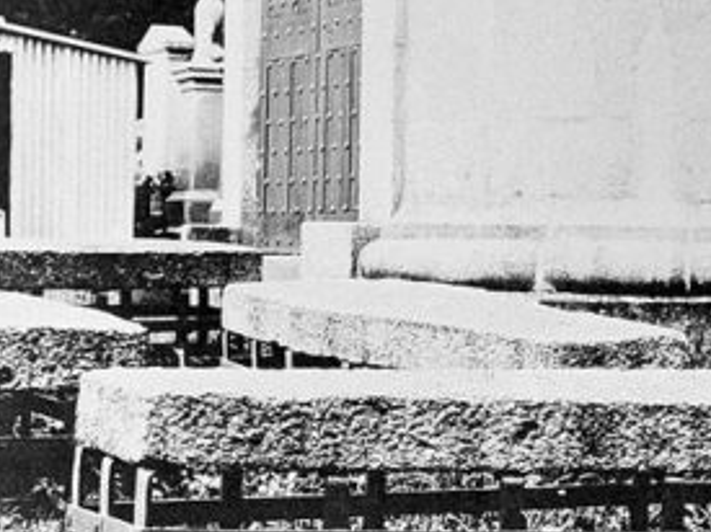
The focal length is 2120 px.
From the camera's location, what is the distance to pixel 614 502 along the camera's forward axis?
5505mm

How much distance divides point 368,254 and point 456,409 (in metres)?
4.12

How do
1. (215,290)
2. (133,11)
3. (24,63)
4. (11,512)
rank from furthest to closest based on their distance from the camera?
(133,11)
(24,63)
(215,290)
(11,512)

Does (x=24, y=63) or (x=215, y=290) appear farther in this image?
(x=24, y=63)

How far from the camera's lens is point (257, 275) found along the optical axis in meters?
11.2

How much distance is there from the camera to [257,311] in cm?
853

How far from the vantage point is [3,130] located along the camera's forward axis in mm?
19830

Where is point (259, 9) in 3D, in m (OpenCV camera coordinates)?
(-0.58, -1.55, 12.94)

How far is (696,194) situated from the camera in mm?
8124

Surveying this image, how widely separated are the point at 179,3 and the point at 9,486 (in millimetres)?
23696

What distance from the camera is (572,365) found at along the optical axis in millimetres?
6209

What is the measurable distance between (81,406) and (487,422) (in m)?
1.00

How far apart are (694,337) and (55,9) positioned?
2194 centimetres

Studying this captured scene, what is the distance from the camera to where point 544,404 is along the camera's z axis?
493cm

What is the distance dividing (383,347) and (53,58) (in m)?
13.9

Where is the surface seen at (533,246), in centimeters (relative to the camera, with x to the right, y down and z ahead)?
(70, -8, 830)

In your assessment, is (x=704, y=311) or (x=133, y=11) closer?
(x=704, y=311)

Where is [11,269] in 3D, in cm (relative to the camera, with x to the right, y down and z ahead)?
(-169, 2, 1049)

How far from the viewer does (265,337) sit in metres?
8.47

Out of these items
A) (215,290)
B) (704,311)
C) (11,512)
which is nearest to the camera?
(11,512)

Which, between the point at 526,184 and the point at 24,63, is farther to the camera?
the point at 24,63

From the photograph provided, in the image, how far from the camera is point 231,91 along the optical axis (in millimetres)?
13164

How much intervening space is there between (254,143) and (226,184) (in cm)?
51
